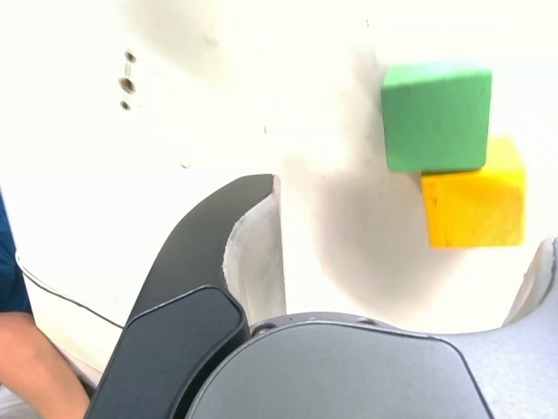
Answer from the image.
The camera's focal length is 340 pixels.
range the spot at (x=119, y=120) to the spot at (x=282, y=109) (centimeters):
13
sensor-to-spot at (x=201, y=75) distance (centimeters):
21
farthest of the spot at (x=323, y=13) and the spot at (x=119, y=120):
spot at (x=119, y=120)
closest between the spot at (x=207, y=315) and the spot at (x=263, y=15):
spot at (x=207, y=315)
